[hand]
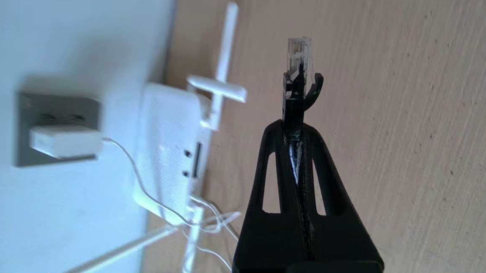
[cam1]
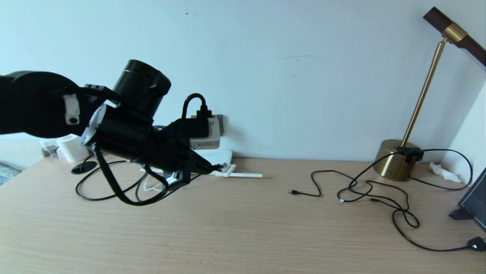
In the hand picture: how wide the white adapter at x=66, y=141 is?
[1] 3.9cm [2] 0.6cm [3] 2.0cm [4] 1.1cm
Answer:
[1] 3.9cm
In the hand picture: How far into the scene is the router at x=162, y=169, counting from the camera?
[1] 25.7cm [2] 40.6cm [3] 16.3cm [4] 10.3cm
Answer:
[2] 40.6cm
